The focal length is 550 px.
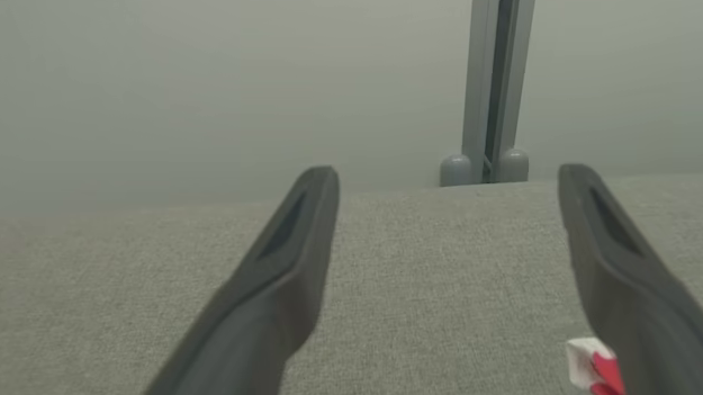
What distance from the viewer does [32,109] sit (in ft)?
2.117

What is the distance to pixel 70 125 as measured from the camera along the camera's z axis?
65.5 cm

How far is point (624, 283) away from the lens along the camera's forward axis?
7.2 cm

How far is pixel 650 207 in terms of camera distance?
0.352 metres

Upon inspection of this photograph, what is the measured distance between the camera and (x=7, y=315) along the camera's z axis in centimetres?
30.4

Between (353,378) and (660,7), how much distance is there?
56.8cm

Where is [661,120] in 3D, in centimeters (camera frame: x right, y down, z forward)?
(40.0, -9.7, 65.4)

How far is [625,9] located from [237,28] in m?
0.434

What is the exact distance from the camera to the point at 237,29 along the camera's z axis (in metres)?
0.593

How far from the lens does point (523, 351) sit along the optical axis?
9.70 inches

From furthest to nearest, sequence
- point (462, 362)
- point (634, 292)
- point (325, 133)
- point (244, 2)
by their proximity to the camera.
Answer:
point (325, 133) → point (244, 2) → point (462, 362) → point (634, 292)

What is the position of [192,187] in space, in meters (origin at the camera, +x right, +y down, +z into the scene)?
(-0.185, -0.014, 0.700)

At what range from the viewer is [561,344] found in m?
0.247

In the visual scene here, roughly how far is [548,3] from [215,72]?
1.233 ft

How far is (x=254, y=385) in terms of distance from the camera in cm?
7.4

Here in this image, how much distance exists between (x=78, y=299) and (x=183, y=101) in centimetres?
36.8

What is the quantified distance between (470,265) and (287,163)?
410 millimetres

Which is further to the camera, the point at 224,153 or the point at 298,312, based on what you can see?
the point at 224,153

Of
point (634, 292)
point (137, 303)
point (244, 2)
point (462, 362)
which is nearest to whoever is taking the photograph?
point (634, 292)

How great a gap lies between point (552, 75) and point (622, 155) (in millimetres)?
161

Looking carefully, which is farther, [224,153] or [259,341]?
[224,153]

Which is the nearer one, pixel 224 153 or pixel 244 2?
pixel 244 2

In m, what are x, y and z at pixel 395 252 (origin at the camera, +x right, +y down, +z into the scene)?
(0.026, 0.032, 0.324)
